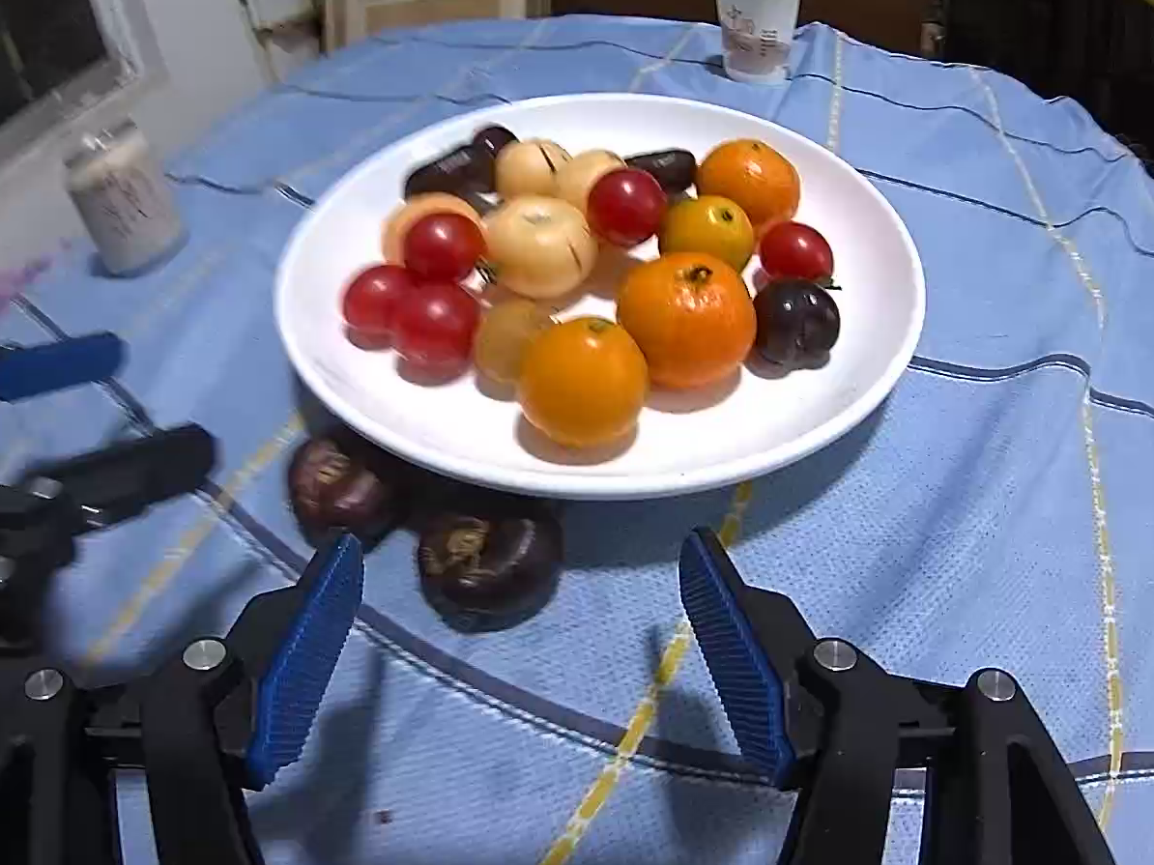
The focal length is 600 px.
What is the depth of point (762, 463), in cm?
13.8
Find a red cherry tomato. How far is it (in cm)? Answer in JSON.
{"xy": [624, 204], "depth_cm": 20.7}
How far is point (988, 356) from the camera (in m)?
0.194
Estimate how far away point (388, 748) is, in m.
0.134
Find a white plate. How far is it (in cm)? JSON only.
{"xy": [458, 430], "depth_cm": 19.3}
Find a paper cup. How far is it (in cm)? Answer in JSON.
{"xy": [759, 12], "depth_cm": 36.4}
